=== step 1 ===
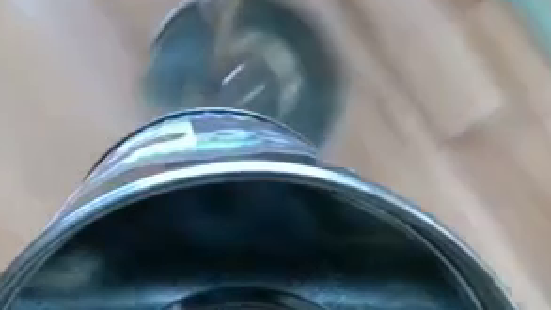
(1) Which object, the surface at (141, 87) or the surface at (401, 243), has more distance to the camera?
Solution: The surface at (141, 87).
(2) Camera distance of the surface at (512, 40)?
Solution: 346 mm.
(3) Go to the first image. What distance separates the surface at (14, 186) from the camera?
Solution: 293 mm.
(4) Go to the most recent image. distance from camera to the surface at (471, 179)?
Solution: 333 mm.
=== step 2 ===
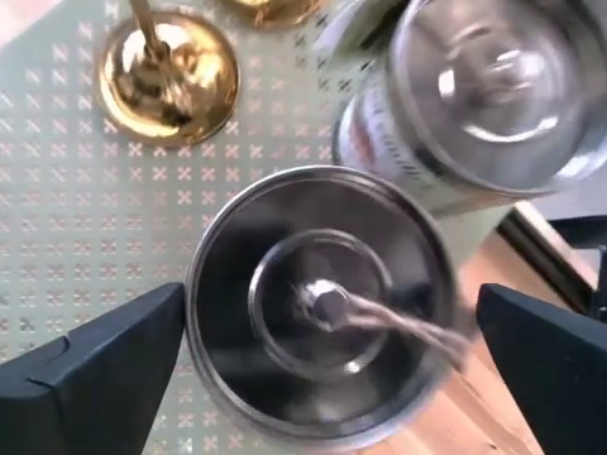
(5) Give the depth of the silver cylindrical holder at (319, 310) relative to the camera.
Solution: 104 mm.
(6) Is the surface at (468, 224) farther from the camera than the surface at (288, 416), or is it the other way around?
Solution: The surface at (468, 224).
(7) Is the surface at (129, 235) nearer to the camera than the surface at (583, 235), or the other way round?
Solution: The surface at (129, 235).
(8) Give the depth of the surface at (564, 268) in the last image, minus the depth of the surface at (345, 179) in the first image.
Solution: 296 mm.
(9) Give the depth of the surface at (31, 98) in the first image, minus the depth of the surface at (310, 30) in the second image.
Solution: 97 mm.
